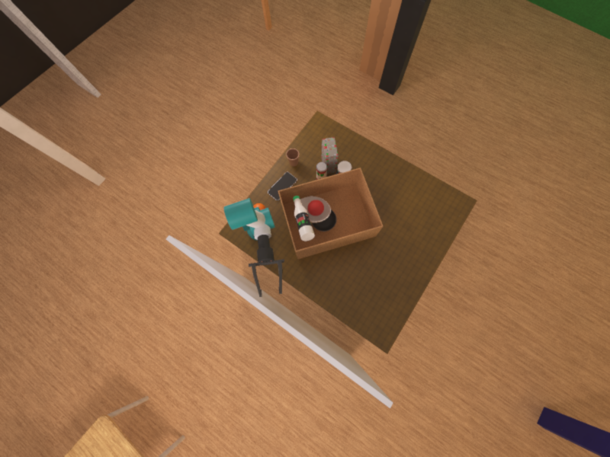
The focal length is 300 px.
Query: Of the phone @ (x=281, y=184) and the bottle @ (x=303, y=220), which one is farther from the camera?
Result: The phone
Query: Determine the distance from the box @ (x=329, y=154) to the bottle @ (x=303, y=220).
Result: Around 36 centimetres
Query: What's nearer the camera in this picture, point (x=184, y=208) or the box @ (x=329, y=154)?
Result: The box @ (x=329, y=154)
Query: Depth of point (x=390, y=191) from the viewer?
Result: Around 152 centimetres
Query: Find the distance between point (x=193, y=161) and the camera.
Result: Around 269 centimetres
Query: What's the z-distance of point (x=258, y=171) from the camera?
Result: Around 263 centimetres
